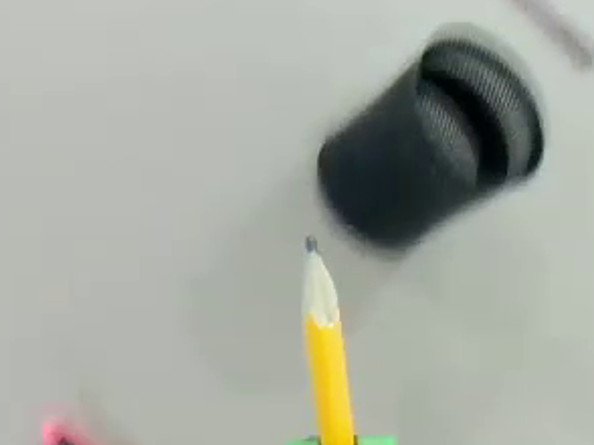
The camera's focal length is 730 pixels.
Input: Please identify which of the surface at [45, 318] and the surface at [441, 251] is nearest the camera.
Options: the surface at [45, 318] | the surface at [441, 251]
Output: the surface at [45, 318]
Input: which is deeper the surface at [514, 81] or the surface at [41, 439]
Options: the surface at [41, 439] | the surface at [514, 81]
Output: the surface at [514, 81]
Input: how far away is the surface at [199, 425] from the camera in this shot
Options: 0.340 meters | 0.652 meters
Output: 0.340 meters
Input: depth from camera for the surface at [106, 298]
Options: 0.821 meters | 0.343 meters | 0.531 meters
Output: 0.343 meters
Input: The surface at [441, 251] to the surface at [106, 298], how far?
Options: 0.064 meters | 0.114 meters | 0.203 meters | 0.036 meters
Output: 0.203 meters
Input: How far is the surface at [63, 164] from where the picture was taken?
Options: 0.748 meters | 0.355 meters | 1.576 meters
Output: 0.355 meters
